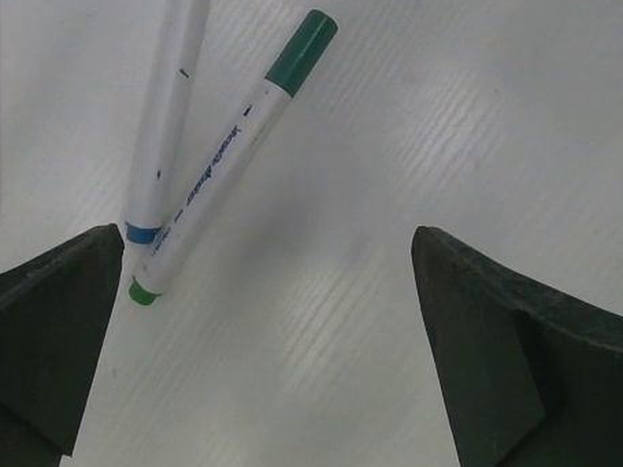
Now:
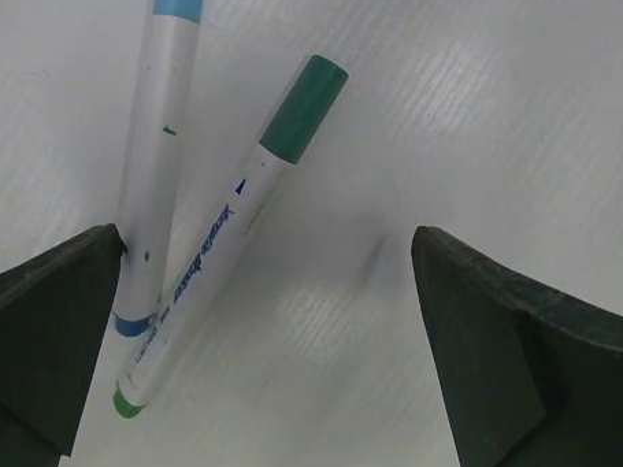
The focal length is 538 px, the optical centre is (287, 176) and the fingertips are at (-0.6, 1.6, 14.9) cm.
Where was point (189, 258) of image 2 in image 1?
[200, 170]
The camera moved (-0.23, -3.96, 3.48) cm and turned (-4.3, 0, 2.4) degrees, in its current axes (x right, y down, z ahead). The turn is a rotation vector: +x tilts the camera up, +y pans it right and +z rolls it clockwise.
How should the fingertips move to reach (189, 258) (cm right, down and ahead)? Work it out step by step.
In image 1: (200, 170)
Lens distortion: small
Corrected for the turn = (200, 170) rotated by (4.3, 0, -2.4) degrees = (199, 133)
Disparity in y = 133 - 258 = -125 px
Pixels from centre = 133 - 176 = -43 px
Depth = (focal length * move down - pixels from centre * move ahead) / disparity = (538 * (-3.96) - (-43) * 3.48) / (-125) = (-2130.48 - (-149.64)) / (-125) = -1980.84 / (-125) = 15.8 cm
Right of the camera = (x - centre x) * depth / focal length = (189 - 287) * 15.8 / 538 = -2.9 cm
Down from the camera = (y - centre y) * depth / focal length = (258 - 176) * 15.8 / 538 = 2.4 cm
From the fingertips = (right, down, depth) - fingertips = (-2.9, 2.4, 15.8) - (-0.6, 1.6, 14.9) = (-2.3, 0.8, 0.9) cm
Would closing now pinch that exact spot? maybe
